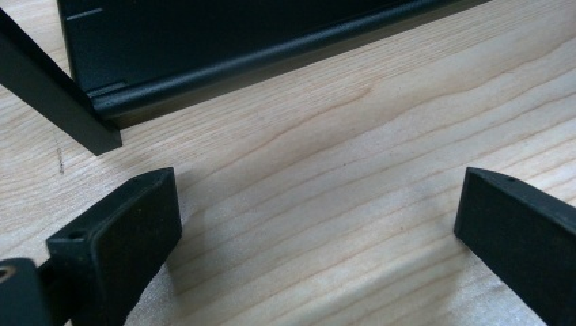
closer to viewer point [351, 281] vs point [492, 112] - point [351, 281]
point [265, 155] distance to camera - 3.8 inches
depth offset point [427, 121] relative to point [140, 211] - 1.7 inches
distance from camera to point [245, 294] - 3.1 inches
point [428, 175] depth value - 3.7 inches
